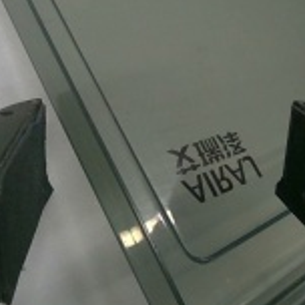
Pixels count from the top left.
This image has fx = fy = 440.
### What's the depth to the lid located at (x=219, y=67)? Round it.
Roughly 15 cm.

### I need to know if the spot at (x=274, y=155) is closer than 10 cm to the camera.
nope

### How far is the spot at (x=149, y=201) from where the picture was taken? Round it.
11 cm from the camera.

